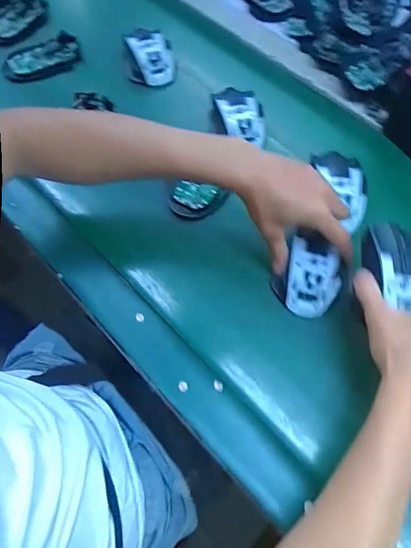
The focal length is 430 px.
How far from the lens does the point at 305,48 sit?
2.128 ft

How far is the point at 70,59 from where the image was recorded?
65.3 centimetres

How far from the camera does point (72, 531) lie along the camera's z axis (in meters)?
0.400

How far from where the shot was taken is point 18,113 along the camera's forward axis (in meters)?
0.420

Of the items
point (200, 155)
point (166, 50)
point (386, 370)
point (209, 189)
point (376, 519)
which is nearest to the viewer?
point (376, 519)

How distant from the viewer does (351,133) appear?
23.07 inches

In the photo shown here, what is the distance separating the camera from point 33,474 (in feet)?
1.301

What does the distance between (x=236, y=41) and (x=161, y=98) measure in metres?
0.153

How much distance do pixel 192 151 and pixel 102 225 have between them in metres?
0.175

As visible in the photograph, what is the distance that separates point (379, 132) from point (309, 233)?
231 millimetres

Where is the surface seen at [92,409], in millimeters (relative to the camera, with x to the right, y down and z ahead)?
(-135, 162, 510)

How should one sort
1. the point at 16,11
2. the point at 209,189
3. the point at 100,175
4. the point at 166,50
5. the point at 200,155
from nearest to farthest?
the point at 200,155
the point at 100,175
the point at 209,189
the point at 166,50
the point at 16,11

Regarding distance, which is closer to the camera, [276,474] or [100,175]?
[276,474]

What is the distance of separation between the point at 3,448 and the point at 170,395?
0.153 metres

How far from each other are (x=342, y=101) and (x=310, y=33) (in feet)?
0.439

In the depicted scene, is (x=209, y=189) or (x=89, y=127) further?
(x=209, y=189)

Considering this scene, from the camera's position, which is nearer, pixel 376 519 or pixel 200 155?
pixel 376 519

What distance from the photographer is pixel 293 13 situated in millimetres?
685

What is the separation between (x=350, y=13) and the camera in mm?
617

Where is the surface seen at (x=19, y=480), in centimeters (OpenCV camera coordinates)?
(-16.4, 18.1, 37.6)

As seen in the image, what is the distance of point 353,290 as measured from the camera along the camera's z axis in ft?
1.314

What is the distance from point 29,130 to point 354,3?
509 mm

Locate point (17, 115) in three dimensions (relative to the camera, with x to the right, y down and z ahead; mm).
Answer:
(-184, -155, 421)
